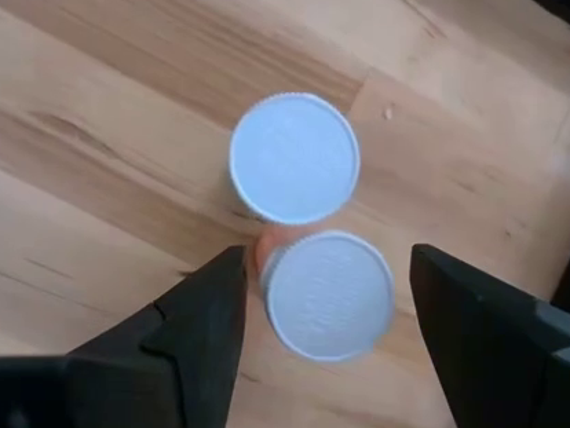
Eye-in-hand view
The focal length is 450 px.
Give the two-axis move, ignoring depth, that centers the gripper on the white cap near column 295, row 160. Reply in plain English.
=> Move the gripper 1.0 cm left and 3.0 cm up.
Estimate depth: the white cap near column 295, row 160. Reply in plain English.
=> That's 8.6 cm.
